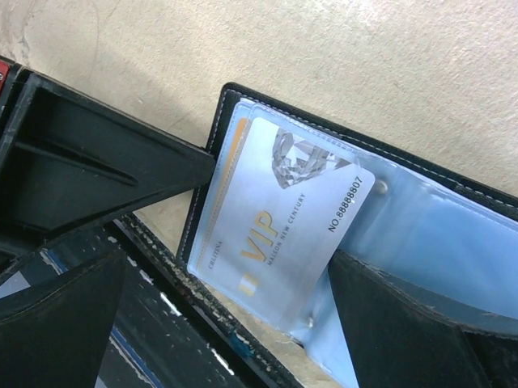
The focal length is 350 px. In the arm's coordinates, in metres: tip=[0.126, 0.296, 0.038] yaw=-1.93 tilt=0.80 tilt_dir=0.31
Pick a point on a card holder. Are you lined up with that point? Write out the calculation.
Card holder: pixel (440, 230)
Going straight down, the gripper lands at: (249, 246)
Offset right in the image ≈ 0.076 m
Offset up in the image ≈ 0.019 m
Image right, in the arm's axes = (cos(yaw), sin(yaw)) = (cos(-1.93), sin(-1.93)) = (-0.352, -0.936)
Image up, in the arm's axes = (-sin(yaw), cos(yaw)) = (0.936, -0.352)
Move = offset right × image right + offset up × image up = 0.076 × (-0.352, -0.936) + 0.019 × (0.936, -0.352) = (-0.009, -0.078) m
Target = tip + move = (0.126, 0.296) + (-0.009, -0.078) = (0.117, 0.218) m
Length of the move = √((-0.009)² + (-0.078)²) = 0.079 m
Lined up (within 0.02 m)? 0.079 ≥ 0.02, so no
